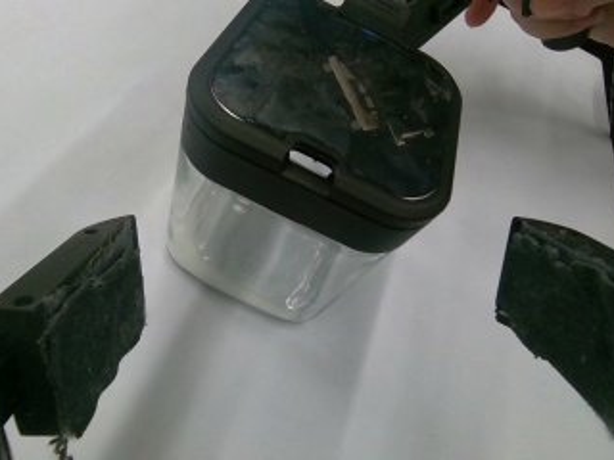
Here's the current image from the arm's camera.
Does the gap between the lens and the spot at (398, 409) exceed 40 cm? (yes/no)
no
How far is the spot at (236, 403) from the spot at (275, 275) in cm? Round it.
The segment joining the spot at (236, 403) and the spot at (275, 275) has a length of 5 cm.
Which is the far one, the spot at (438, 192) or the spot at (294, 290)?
Of the spot at (438, 192) and the spot at (294, 290), the more distant from the viewpoint is the spot at (294, 290).
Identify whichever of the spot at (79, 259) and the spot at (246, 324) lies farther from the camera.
Between the spot at (79, 259) and the spot at (246, 324), the one lying at greater depth is the spot at (246, 324).
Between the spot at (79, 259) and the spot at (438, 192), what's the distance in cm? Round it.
Between the spot at (79, 259) and the spot at (438, 192), the distance is 9 cm.
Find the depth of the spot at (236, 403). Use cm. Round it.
The distance from the camera to the spot at (236, 403) comes out to 15 cm.
